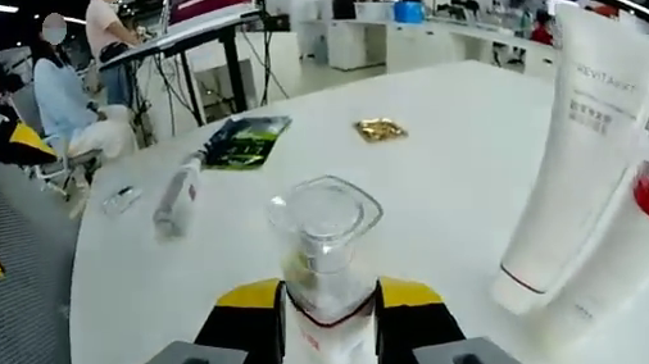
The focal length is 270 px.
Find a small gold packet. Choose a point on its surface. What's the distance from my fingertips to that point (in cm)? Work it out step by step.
Where the fingertips would meet: pixel (352, 274), depth ≈ 12.8 cm
Small gold packet: pixel (376, 130), depth ≈ 39.2 cm
Forward = object depth - fingertip depth = 39.2 - 12.8 = 26.4 cm
Right of the fingertips ≈ 5.7 cm
Down from the fingertips ≈ -10.4 cm
Straight-line distance = √(forward² + right² + down²) = √(26.4² + 5.7² + (-10.4)²) = 28.9 cm
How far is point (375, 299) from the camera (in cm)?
9.4
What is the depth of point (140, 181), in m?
0.314
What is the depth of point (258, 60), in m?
1.823
